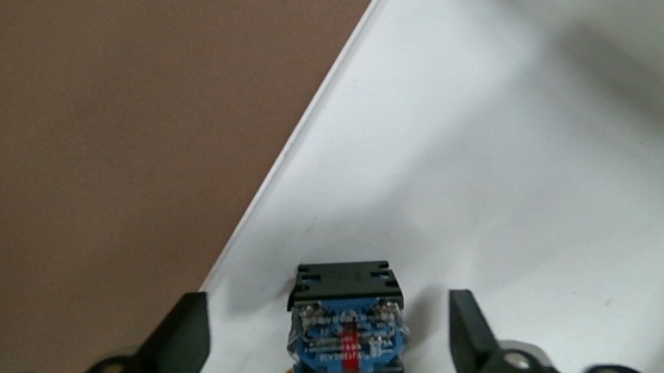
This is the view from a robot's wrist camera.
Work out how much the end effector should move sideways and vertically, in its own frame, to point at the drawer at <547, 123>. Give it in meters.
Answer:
0.081 meters to the right, 0.063 meters up
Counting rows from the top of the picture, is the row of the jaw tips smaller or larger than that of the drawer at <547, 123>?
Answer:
larger
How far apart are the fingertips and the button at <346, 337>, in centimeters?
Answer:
approx. 2.2 centimeters
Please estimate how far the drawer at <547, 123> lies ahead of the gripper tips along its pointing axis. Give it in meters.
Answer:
approx. 0.014 meters
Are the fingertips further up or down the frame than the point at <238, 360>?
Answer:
up
